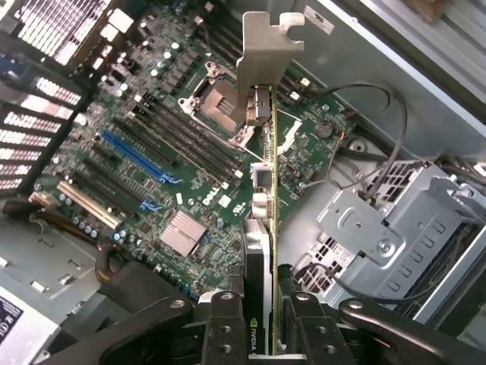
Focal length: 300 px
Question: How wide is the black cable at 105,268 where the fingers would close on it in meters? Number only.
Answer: 0.032

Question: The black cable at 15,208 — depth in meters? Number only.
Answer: 0.305

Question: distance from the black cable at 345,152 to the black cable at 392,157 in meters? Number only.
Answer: 0.098

